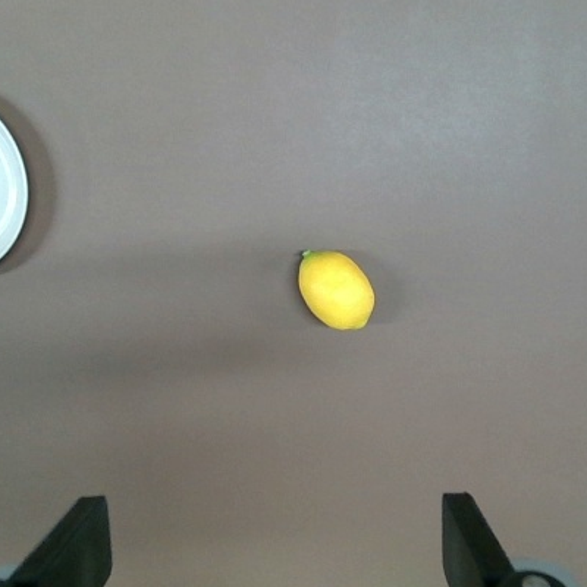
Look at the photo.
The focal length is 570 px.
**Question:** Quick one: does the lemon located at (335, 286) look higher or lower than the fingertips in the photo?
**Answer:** Higher

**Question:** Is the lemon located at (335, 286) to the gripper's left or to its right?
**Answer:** Right!

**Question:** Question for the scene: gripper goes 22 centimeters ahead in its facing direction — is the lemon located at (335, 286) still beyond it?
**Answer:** Yes

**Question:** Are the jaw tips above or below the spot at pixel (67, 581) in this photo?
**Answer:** Above

